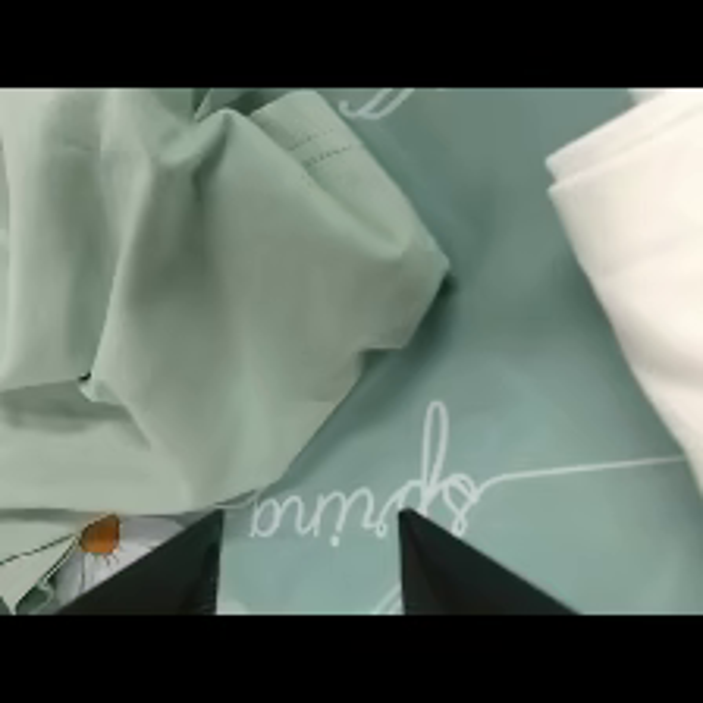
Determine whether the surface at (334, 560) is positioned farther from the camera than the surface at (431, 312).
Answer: yes
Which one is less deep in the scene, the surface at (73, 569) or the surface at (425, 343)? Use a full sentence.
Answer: Of the surface at (425, 343) and the surface at (73, 569), the one nearer the lens is the surface at (425, 343).
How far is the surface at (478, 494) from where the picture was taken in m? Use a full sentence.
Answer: The depth at the surface at (478, 494) is 0.230 meters.
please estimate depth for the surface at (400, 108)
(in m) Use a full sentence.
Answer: The camera sees the surface at (400, 108) at a depth of 0.209 meters.
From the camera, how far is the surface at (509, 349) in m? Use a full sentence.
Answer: The surface at (509, 349) has a depth from the camera of 0.212 meters.
